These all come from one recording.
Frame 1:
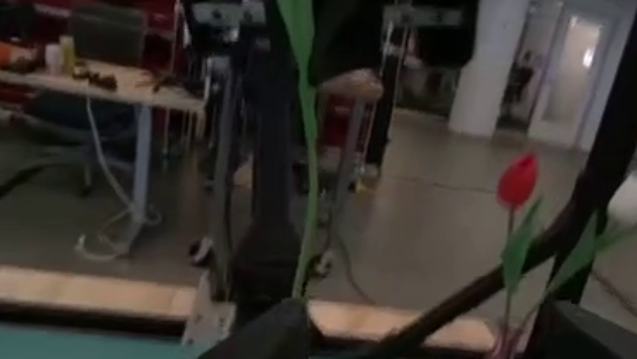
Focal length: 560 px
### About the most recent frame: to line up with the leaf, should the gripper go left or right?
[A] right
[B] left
A

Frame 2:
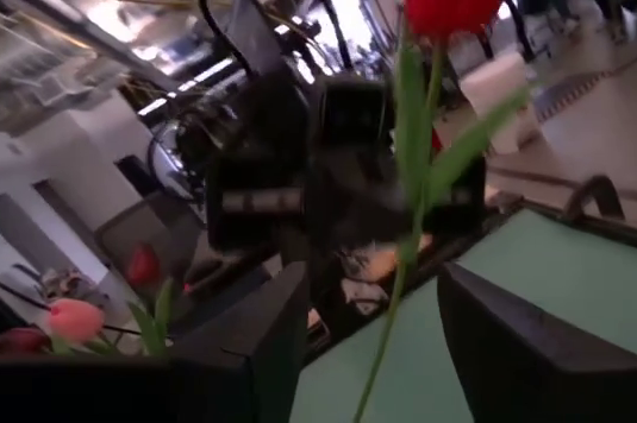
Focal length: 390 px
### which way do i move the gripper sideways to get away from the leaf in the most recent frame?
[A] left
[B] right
B

